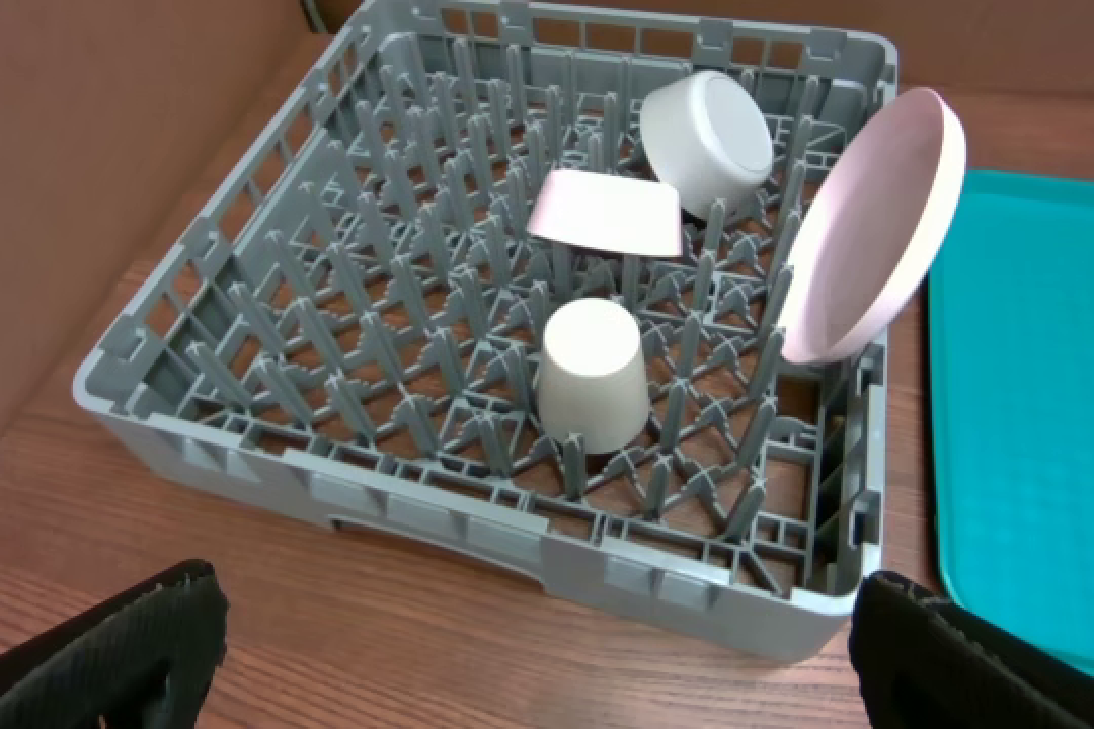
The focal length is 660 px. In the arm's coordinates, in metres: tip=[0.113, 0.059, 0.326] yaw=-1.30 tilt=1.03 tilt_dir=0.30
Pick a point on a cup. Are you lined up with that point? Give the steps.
Cup: at (590, 391)
Spot straight below the gripper: below the picture
Error right in the picture ≈ 0.018 m
Error up in the picture ≈ 0.173 m
Picture right, in the arm's axes = (cos(yaw), sin(yaw)) = (cos(-1.30), sin(-1.30)) = (0.267, -0.964)
Picture up, in the arm's axes = (-sin(yaw), cos(yaw)) = (0.964, 0.267)
Move = error right * picture right + error up * picture up = 0.018 * (0.267, -0.964) + 0.173 * (0.964, 0.267) = (0.172, 0.029) m
New position = tip + move = (0.113, 0.059) + (0.172, 0.029) = (0.285, 0.088) m
Length of the move = sqrt(0.172^2 + 0.029^2) = 0.174 m
Lined up (within 0.02 m)? 0.174 >= 0.02, so no
